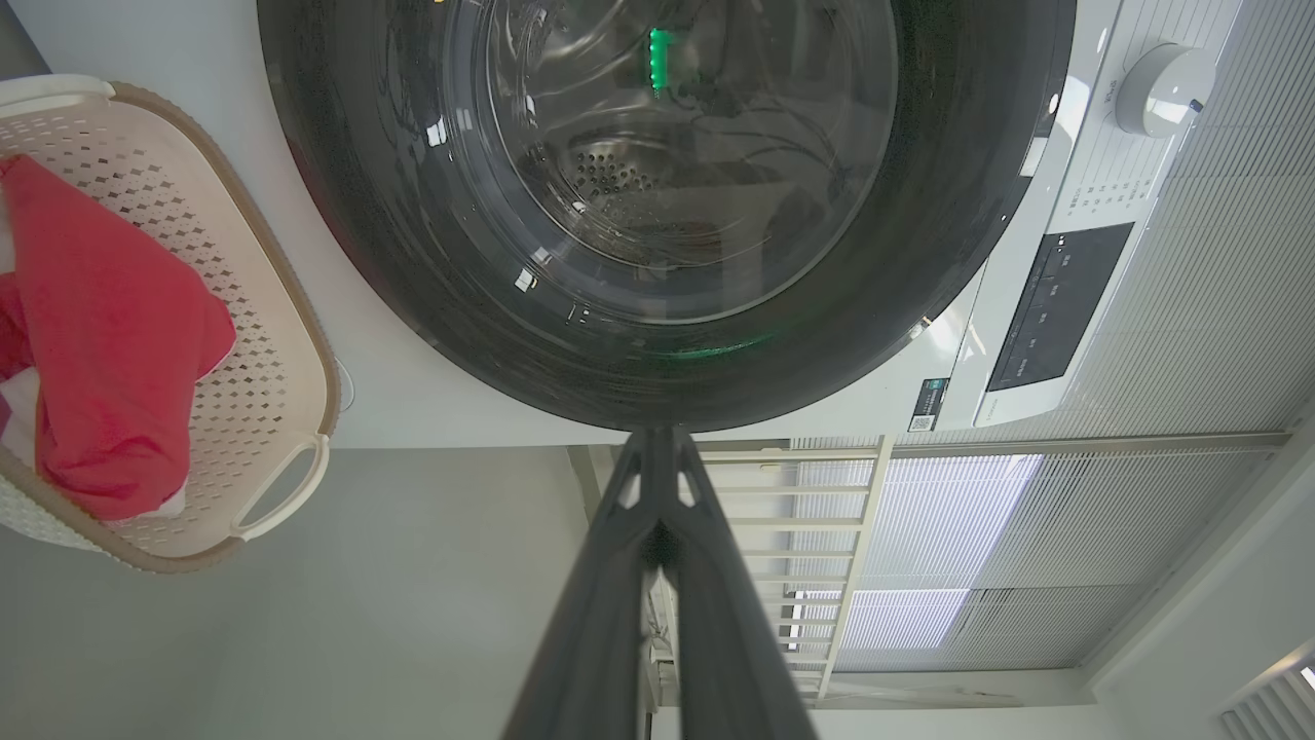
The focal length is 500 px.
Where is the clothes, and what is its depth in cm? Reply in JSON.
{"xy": [114, 339], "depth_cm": 29.0}
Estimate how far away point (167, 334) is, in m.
0.324
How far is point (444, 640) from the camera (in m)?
0.864
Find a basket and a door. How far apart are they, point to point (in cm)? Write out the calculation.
Basket: pixel (309, 339), depth ≈ 43.5 cm
Door: pixel (658, 339), depth ≈ 40.9 cm
Gap in the image plane ≈ 31.0 cm
Depth gap = 43.5 − 40.9 = 2.6 cm
Distance = √(gap in the image plane² + depth gap²) = √(31.0² + 2.6²) = 31.1 cm
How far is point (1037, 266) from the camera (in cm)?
38.8
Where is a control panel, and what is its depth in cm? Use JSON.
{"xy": [1058, 309], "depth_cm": 41.6}
